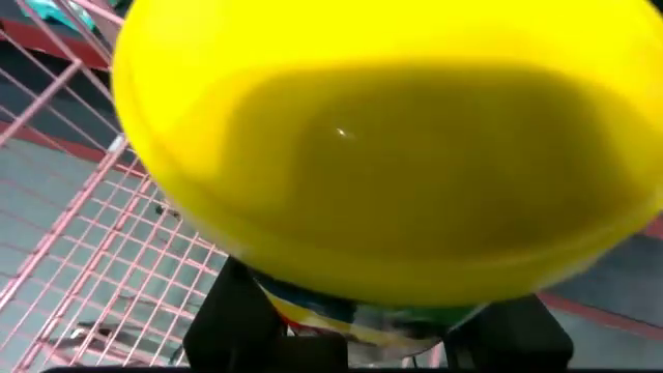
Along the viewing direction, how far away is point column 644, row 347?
91.0 centimetres or so.

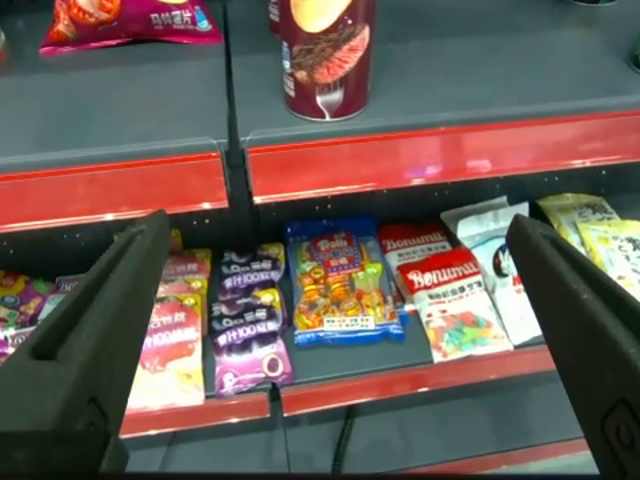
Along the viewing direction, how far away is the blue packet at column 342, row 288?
67.5 centimetres or so.

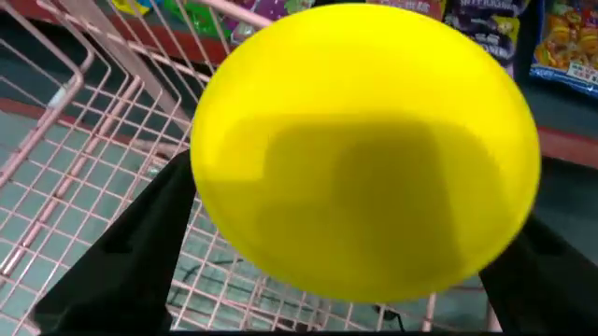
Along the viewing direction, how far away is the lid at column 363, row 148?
6.8 centimetres or so.

